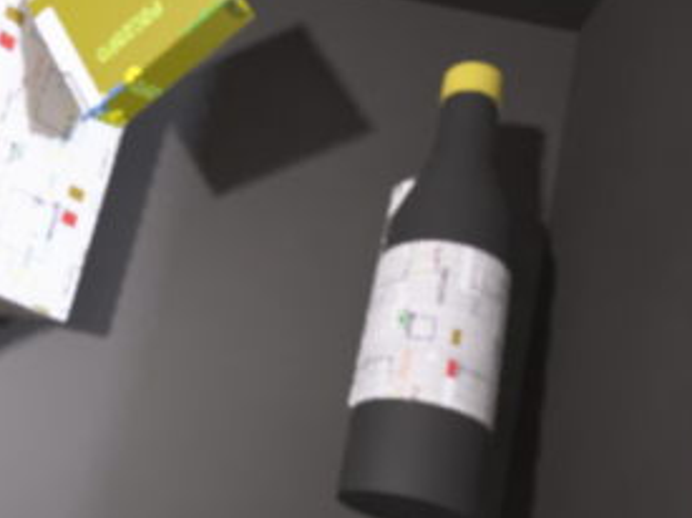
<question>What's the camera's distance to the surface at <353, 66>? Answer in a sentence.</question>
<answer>The camera is 551 mm from the surface at <353, 66>.</answer>
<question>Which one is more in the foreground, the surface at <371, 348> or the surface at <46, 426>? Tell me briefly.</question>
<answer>Closer: the surface at <371, 348></answer>
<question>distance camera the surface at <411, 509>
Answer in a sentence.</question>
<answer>It's 369 mm away.</answer>
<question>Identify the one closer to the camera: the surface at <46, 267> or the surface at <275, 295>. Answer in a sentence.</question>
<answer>The surface at <46, 267> is closest.</answer>
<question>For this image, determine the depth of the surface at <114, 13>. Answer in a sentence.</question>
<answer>The depth is 400 mm.</answer>
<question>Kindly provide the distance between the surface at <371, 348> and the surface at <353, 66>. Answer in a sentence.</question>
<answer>My estimate is 223 mm.</answer>
